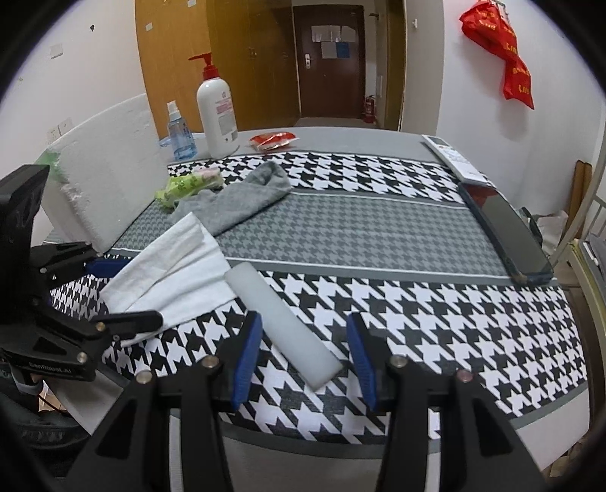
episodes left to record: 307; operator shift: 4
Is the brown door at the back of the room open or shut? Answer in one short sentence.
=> The brown door is shut.
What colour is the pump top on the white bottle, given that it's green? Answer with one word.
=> Red
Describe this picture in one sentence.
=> Black robot grippers with blue tips are at a table with a black and white patterned cover, which holds a white stick, cloths, bottles and a phone-like device.
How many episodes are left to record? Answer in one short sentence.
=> There are 307 episodes left to record.
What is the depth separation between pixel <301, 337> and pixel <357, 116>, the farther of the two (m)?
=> 3.052 m
